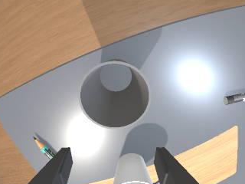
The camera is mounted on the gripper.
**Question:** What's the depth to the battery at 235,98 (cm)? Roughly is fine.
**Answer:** 30 centimeters

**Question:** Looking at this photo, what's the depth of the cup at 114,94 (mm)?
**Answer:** 290 millimeters

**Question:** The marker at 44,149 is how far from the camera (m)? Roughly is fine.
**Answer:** 0.33 meters

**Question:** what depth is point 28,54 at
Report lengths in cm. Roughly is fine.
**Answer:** 96 centimeters

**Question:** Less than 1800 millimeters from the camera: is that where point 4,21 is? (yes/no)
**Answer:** yes

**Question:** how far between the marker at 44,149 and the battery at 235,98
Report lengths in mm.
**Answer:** 449 millimeters

